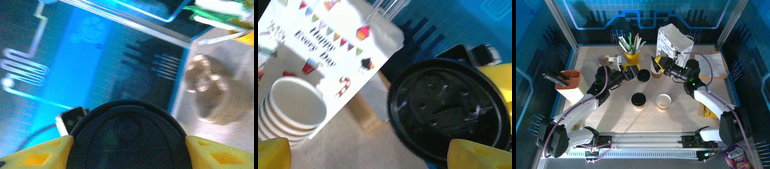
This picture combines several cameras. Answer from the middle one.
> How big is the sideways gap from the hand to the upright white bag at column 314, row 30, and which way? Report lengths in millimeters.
Left: 91 millimeters
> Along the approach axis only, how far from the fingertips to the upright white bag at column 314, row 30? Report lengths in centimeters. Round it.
29 centimeters
